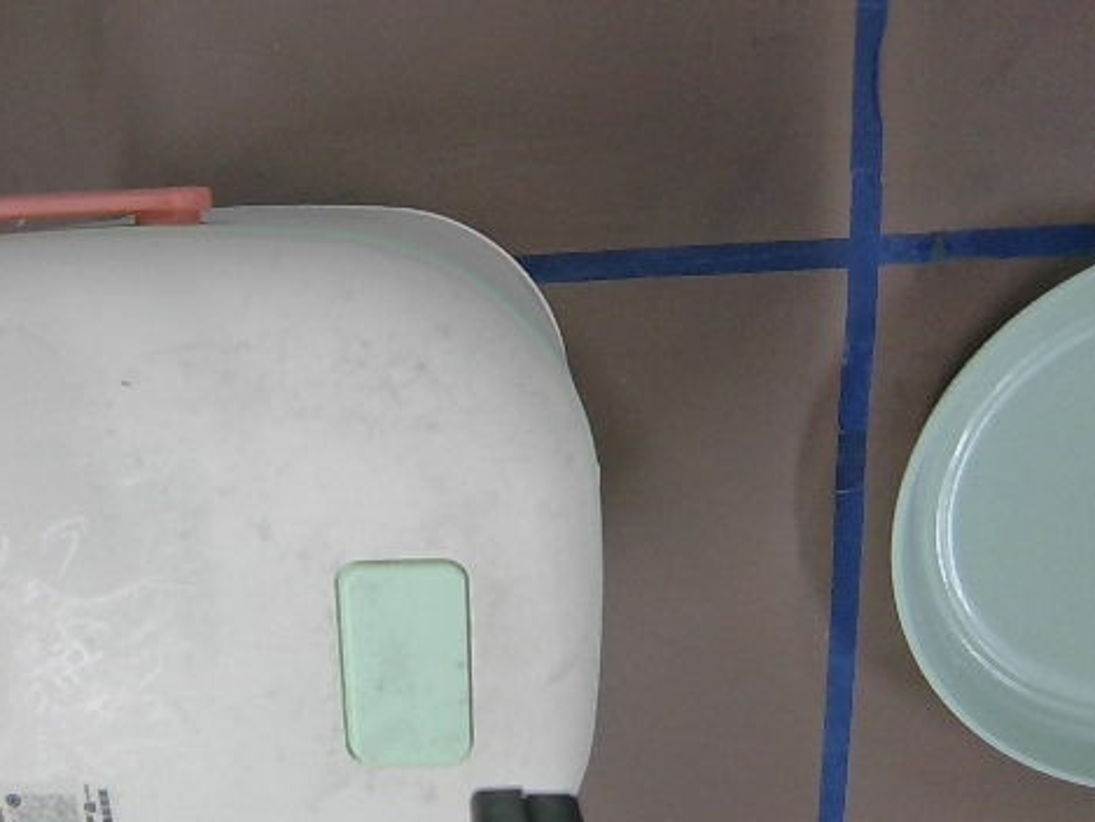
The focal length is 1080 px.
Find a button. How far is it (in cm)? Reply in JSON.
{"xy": [405, 608], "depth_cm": 20.9}
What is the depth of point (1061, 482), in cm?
36.9
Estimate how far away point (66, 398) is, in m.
0.20
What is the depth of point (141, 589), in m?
0.21
